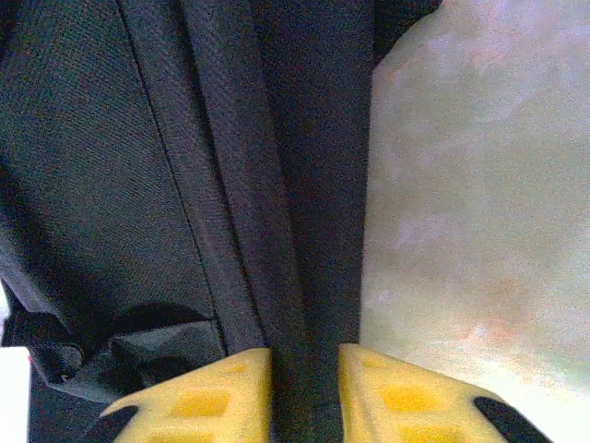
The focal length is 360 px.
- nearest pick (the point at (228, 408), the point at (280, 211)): point at (228, 408)
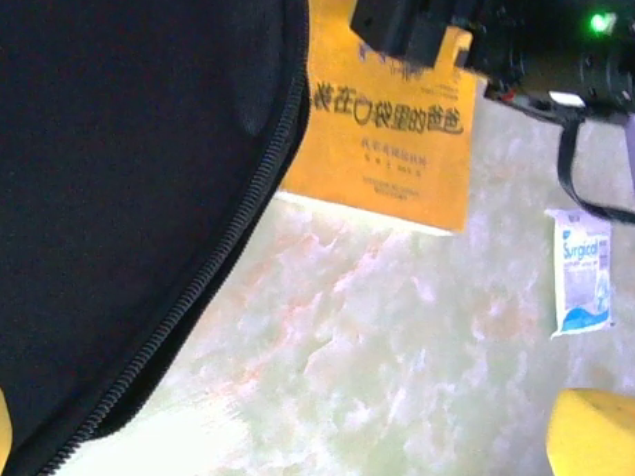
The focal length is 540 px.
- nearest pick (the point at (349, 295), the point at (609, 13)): point at (609, 13)
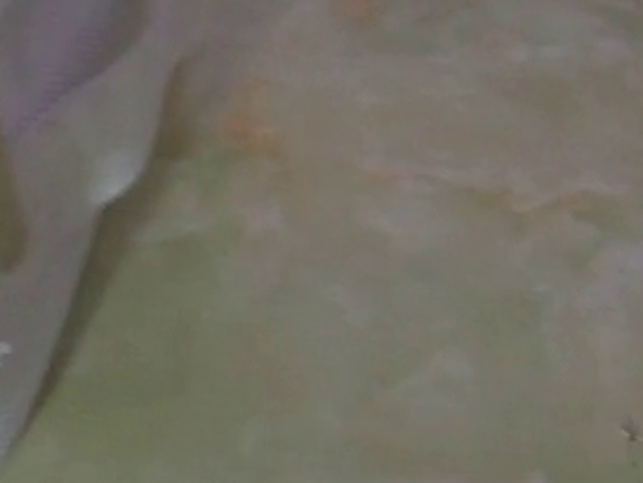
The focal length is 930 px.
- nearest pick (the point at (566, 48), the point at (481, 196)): point at (481, 196)
